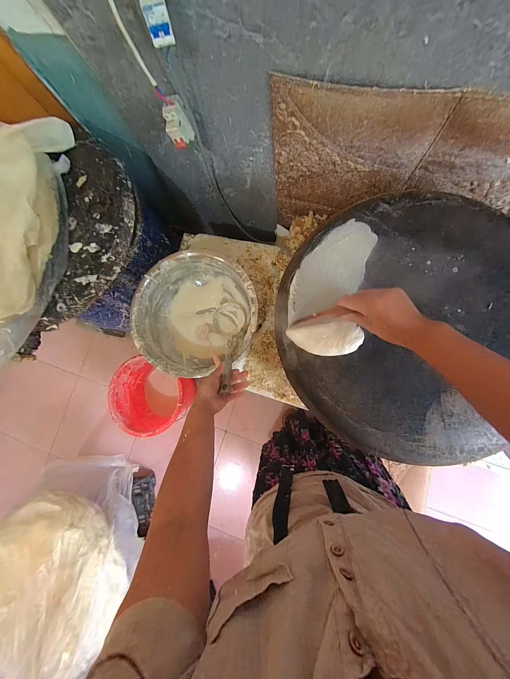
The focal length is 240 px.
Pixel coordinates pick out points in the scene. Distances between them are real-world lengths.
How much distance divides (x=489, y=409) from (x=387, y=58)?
56.2cm

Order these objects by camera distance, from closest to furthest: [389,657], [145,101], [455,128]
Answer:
1. [389,657]
2. [455,128]
3. [145,101]

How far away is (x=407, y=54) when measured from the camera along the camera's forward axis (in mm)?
373

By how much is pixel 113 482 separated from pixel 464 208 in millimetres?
1538

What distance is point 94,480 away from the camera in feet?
3.627

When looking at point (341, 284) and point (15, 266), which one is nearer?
point (341, 284)

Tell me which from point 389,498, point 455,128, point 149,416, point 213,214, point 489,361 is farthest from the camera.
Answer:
point 149,416

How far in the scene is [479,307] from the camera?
0.454 metres

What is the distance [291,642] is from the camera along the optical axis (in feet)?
0.601

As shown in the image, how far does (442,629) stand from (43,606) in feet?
3.852

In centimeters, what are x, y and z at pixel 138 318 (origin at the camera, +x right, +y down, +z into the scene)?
(-37.1, -6.7, 75.3)

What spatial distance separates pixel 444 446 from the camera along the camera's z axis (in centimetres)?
43.7

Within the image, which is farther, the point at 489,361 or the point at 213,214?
the point at 213,214

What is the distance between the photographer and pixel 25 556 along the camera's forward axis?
2.587ft

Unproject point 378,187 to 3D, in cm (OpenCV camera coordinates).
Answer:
(32.7, -40.2, 62.4)

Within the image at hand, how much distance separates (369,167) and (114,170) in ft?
2.280

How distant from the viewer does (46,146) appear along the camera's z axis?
643 millimetres

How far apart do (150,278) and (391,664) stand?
0.845 m

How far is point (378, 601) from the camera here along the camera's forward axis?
189 millimetres

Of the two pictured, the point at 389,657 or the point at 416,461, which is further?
the point at 416,461

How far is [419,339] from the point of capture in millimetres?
355

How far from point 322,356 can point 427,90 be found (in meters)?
0.489

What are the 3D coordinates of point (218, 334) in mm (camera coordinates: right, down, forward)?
(-125, -15, 799)
